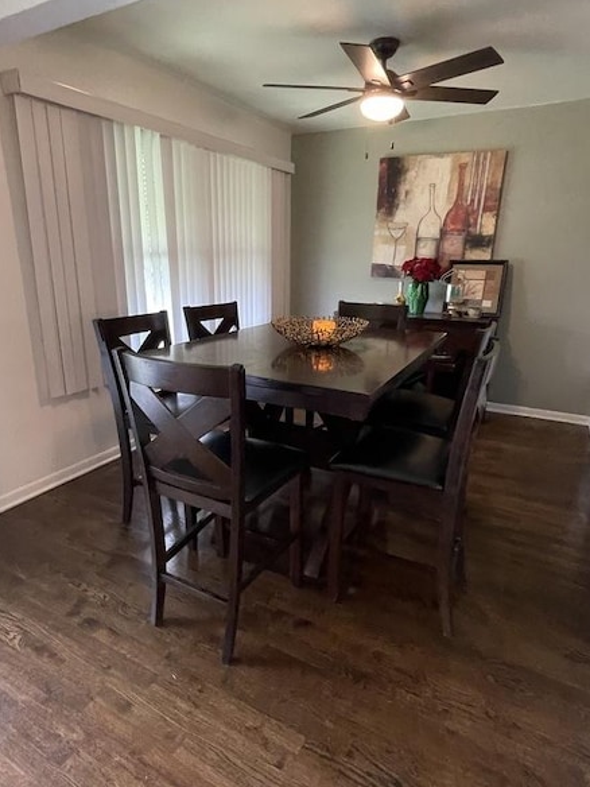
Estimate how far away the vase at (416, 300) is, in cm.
372.1
